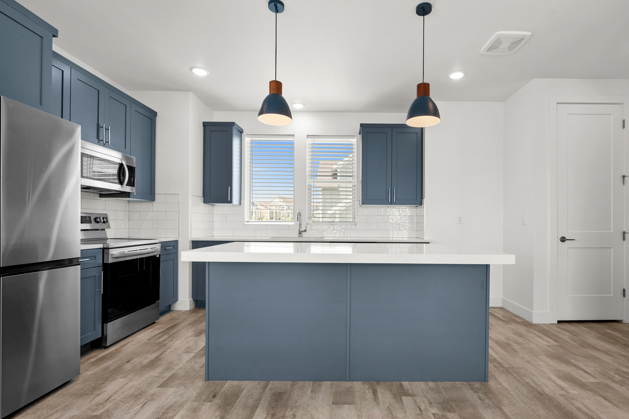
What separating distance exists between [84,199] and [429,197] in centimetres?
407

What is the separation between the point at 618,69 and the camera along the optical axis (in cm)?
344

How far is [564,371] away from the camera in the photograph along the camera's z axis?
2.40 metres

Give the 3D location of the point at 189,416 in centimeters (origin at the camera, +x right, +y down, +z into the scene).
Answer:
(-70, 118, 199)

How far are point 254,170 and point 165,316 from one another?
2361 millimetres

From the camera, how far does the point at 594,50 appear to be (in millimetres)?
3082

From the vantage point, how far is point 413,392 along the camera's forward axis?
2.17 m

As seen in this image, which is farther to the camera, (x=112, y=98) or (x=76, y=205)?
(x=112, y=98)

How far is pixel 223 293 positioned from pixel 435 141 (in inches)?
139

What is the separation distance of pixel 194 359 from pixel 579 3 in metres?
4.05

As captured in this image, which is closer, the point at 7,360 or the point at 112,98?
the point at 7,360

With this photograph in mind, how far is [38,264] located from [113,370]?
3.26 feet

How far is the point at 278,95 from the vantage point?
269cm

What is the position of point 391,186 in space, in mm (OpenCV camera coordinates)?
(1107, -315, 4826)

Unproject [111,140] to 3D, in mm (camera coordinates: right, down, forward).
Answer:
(-2078, -704, 3824)

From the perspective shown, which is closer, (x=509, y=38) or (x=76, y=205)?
(x=76, y=205)

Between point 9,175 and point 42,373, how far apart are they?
46.9 inches

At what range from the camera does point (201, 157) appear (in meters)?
5.00

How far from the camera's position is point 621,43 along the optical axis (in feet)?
9.64

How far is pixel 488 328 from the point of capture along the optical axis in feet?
7.28

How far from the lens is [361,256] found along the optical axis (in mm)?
2085

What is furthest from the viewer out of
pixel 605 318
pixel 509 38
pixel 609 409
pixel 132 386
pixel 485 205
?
pixel 485 205

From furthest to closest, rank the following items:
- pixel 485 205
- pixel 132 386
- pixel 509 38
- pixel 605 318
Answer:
1. pixel 485 205
2. pixel 605 318
3. pixel 509 38
4. pixel 132 386
